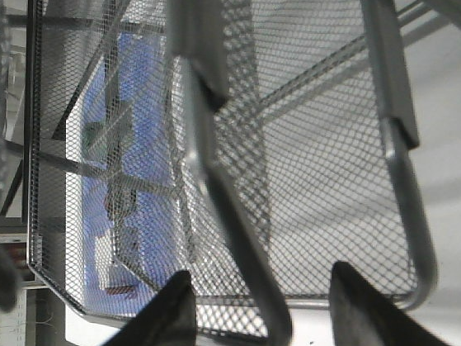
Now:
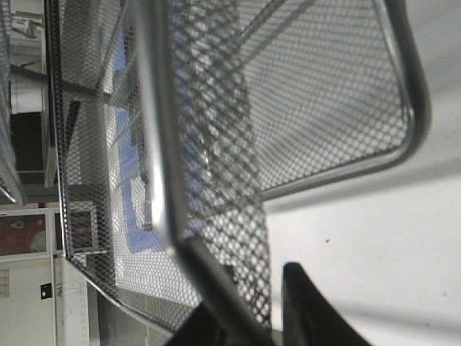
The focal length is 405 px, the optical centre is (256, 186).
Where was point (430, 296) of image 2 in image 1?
out of view
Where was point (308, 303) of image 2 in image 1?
on the gripper
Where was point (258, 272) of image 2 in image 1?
moved
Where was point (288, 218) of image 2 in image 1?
hidden
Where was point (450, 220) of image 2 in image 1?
out of view
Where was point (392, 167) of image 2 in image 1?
hidden
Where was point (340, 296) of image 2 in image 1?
out of view
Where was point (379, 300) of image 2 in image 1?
out of view
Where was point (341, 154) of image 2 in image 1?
hidden
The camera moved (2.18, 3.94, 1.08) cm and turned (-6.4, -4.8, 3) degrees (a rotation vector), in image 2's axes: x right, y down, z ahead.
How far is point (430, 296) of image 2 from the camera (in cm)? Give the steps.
Match in image 1: out of view, so can't triangulate
Depth by eye ≈ 17.1 cm
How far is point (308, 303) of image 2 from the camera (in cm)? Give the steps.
Match in image 1: it moves with the camera, so can't triangulate
Depth by eye ≈ 8.9 cm
